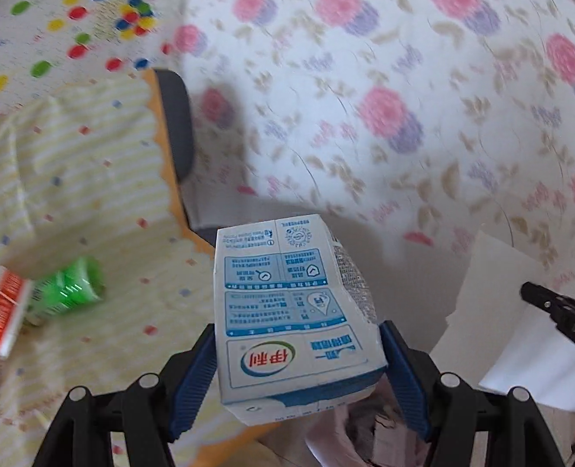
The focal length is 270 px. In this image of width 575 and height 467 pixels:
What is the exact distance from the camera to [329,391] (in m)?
0.09

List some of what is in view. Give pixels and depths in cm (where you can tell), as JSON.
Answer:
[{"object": "tabletop", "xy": [84, 186], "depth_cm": 35.9}, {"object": "pink-lined bin", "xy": [369, 450], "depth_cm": 36.4}, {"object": "milk carton", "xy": [291, 312], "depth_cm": 10.8}, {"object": "green bottle", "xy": [69, 290]}]

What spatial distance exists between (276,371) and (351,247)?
24.11 inches

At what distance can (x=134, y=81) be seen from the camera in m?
0.39

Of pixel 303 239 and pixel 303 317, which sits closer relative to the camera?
pixel 303 317

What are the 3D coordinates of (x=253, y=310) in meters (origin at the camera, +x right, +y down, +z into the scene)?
(-0.015, 0.033, 0.109)

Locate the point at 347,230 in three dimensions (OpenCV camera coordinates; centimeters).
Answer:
(15.0, -0.9, 66.2)

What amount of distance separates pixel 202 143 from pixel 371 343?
848 millimetres

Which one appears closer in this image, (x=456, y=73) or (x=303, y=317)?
(x=303, y=317)

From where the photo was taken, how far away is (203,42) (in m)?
0.64

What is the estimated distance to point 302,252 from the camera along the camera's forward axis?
139mm

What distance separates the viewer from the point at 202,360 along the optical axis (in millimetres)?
84

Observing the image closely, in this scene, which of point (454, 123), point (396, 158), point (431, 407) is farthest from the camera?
point (396, 158)

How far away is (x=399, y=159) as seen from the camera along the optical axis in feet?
1.69

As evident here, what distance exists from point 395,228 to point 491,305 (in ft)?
1.27

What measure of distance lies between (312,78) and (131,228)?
0.50 m

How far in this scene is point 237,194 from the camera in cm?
81.7

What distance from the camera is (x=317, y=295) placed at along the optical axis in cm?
11.5
